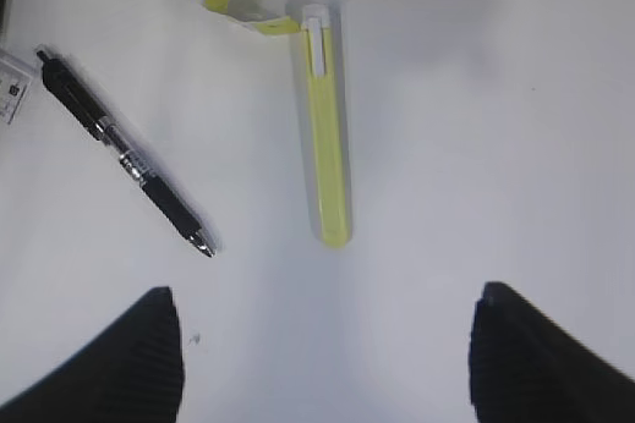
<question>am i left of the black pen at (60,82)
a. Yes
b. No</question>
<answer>b.</answer>
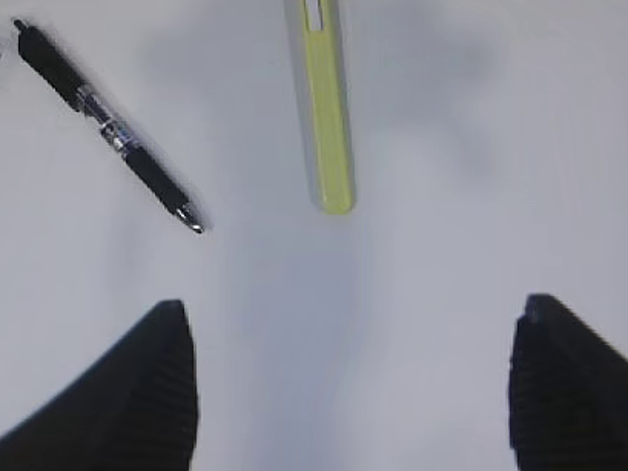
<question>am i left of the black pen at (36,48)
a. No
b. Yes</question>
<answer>a.</answer>
